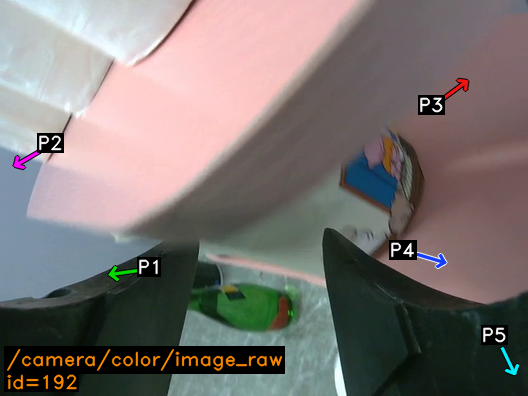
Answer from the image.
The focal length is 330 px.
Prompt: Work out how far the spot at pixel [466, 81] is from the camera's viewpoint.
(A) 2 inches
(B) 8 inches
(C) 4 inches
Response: (B)

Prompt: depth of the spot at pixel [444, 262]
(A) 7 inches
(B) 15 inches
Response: (A)

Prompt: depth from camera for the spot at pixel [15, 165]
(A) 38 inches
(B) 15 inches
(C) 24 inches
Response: (C)

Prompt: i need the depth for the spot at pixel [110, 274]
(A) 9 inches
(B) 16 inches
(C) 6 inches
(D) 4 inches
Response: (D)

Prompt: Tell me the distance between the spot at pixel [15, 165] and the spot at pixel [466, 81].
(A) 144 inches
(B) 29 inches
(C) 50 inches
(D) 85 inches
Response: (B)

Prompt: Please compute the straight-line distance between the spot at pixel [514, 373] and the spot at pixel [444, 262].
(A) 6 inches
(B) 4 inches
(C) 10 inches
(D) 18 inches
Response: (A)

